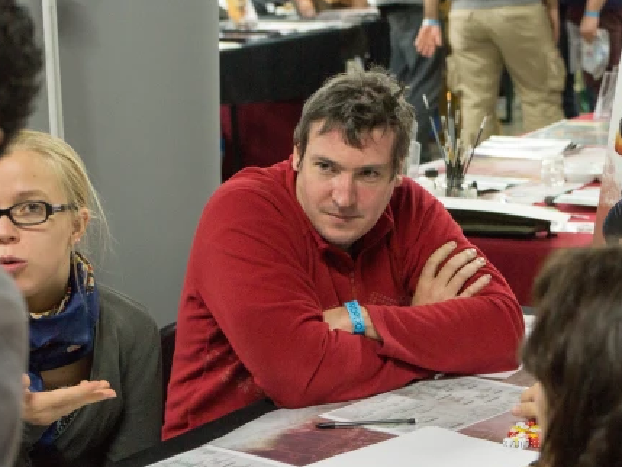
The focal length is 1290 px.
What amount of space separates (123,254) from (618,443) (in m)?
2.03

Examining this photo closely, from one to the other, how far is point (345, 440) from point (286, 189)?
1.91 ft

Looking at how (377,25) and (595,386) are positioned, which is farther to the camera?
(377,25)

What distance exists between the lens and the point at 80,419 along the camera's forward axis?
6.88 ft

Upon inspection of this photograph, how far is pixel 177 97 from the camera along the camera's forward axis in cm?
295

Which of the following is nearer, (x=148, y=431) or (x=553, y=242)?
(x=148, y=431)

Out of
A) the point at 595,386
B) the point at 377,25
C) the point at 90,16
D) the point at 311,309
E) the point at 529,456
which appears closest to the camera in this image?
the point at 595,386

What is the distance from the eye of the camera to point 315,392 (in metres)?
2.13

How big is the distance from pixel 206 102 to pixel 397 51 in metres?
4.29

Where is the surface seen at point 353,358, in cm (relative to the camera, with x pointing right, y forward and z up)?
(7, 215, -21)

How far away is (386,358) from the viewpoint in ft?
7.29

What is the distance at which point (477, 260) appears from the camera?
247cm

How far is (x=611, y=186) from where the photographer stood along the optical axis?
2.45 m

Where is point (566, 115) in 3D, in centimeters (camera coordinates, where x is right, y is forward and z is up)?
(137, 685, 64)

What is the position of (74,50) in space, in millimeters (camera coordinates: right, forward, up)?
(-500, 2766, 389)

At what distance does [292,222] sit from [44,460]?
602 mm

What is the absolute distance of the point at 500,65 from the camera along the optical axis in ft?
20.8

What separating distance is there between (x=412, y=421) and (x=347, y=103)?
1.99 feet

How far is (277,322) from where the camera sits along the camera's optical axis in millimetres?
2174

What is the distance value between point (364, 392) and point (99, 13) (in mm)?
1095

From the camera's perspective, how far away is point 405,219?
2494 mm

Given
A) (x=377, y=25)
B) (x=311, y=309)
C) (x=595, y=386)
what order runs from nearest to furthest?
(x=595, y=386) → (x=311, y=309) → (x=377, y=25)

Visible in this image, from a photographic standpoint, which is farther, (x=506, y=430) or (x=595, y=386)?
(x=506, y=430)
